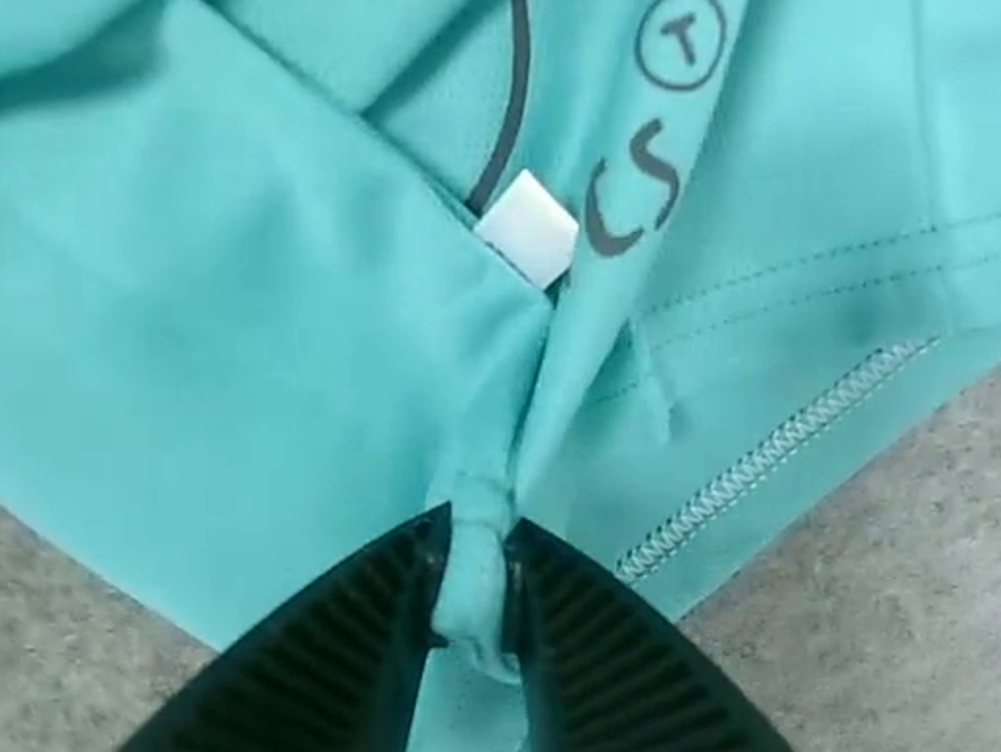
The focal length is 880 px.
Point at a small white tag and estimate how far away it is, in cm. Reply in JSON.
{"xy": [528, 228], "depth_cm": 13.0}
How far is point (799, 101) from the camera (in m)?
0.131
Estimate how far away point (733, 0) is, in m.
0.118
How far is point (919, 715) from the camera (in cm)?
19.3
